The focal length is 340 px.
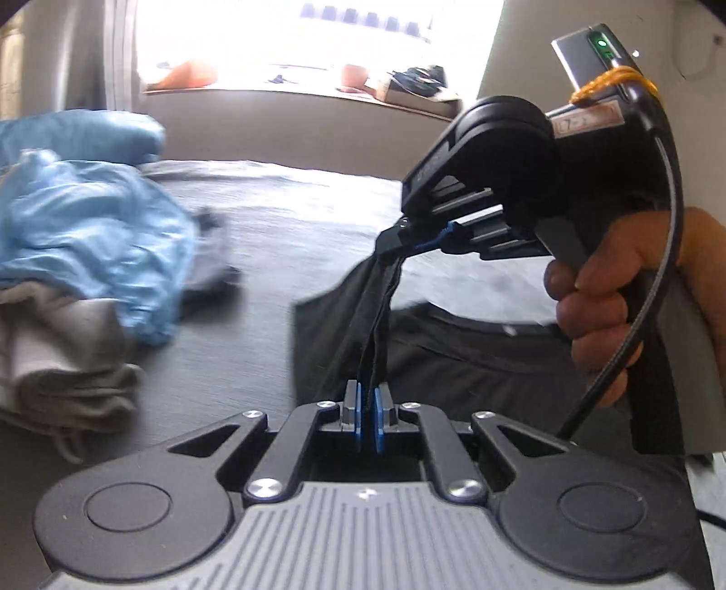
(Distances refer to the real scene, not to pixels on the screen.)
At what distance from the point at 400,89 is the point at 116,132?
1.249 metres

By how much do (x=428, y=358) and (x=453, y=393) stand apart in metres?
0.045

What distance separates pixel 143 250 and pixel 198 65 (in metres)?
1.324

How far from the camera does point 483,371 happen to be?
34.0 centimetres

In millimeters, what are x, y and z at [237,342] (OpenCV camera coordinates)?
(-125, 33, 315)

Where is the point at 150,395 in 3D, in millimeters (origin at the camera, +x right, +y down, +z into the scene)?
(-187, 75, 247)

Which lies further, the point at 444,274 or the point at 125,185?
the point at 444,274

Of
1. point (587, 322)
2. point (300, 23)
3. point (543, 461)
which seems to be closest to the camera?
point (543, 461)

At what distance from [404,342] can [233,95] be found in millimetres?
1341

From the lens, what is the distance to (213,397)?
0.262m

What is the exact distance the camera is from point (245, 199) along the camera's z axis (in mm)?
562

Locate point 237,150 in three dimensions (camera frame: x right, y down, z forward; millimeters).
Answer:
(-540, -671, 1266)

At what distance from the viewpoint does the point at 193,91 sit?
3.539ft

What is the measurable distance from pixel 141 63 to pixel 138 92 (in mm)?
137

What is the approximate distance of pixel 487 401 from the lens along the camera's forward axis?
1.017 ft

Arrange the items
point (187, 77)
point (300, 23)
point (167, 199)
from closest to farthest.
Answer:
point (167, 199) < point (187, 77) < point (300, 23)

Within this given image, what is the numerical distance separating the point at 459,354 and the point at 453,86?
5.613 ft

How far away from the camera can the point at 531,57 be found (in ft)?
3.827

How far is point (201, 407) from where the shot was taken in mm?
252

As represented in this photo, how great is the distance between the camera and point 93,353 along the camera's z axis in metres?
0.201

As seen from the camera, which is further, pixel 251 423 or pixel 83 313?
pixel 83 313

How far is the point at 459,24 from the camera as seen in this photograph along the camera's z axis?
4.503ft

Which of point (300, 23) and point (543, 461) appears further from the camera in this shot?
point (300, 23)
